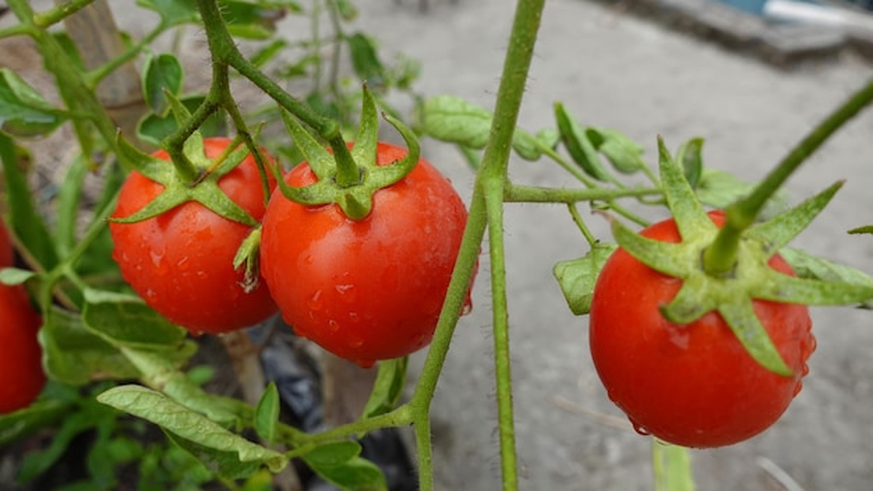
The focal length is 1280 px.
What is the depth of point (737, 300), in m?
0.328
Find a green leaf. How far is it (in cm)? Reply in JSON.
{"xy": [194, 431], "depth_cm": 38.8}
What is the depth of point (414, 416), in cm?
36.7
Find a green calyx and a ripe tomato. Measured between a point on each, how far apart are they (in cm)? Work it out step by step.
Green calyx: at (349, 165), depth ≈ 37.0 cm
Ripe tomato: at (691, 357), depth ≈ 33.1 cm
Offset in the image plane ≈ 10.5 cm
Depth offset = 37.0 - 33.1 = 3.9 cm
Distance = sqrt(offset in the image plane^2 + depth offset^2) = sqrt(10.5^2 + 3.9^2) = 11.2 cm
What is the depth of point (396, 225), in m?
0.365
